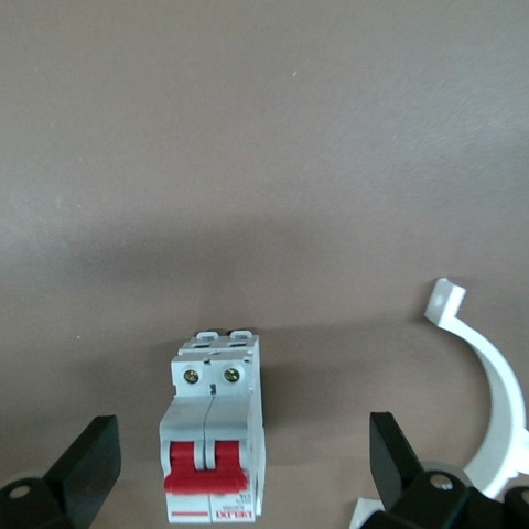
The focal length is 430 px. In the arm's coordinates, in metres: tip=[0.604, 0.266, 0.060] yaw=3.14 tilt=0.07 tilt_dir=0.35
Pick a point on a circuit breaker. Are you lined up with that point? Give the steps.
Circuit breaker: at (209, 441)
Going straight down, the gripper lands at: (245, 416)
Offset right in the picture ≈ -0.014 m
Offset up in the picture ≈ -0.006 m
Picture right, in the arm's axes = (cos(yaw), sin(yaw)) = (cos(3.14), sin(3.14)) = (-1.000, 0.002)
Picture up, in the arm's axes = (-sin(yaw), cos(yaw)) = (-0.002, -1.000)
Move = offset right · picture right + offset up · picture up = -0.014 · (-1.000, 0.002) + (-0.006) · (-0.002, -1.000) = (0.014, 0.006) m
Target = tip + move = (0.604, 0.266) + (0.014, 0.006) = (0.618, 0.272) m
Distance to move = √(0.014² + 0.006²) = 0.015 m
Lined up (within 0.02 m)? 0.015 < 0.02, so yes
